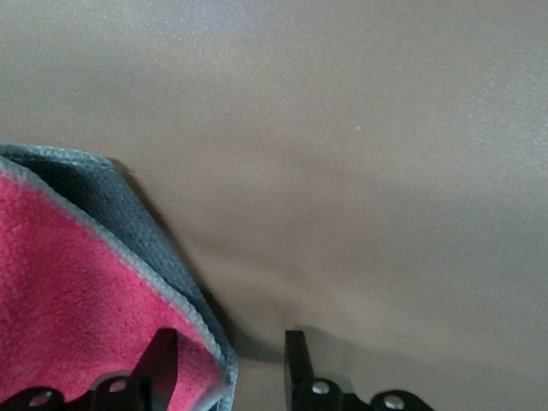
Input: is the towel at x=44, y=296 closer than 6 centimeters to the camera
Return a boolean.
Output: False
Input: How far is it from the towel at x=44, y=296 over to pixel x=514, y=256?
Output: Around 16.2 centimeters
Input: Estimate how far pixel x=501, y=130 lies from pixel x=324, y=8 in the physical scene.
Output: Around 7.3 centimeters
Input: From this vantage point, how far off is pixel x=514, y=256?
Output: Around 15.0 centimeters
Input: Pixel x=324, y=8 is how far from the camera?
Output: Around 13.6 centimeters
